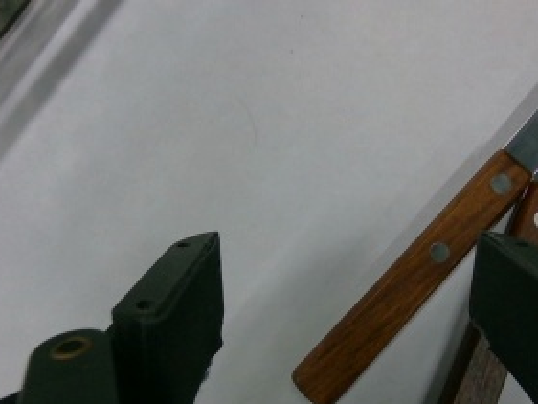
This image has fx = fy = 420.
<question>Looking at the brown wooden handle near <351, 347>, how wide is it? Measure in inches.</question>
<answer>It's about 0.6 inches across.</answer>
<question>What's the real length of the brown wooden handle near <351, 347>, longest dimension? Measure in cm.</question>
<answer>Best guess, 9.9 centimetres.</answer>
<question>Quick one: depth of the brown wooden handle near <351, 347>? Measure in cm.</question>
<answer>Somewhere near 13.2 centimetres.</answer>
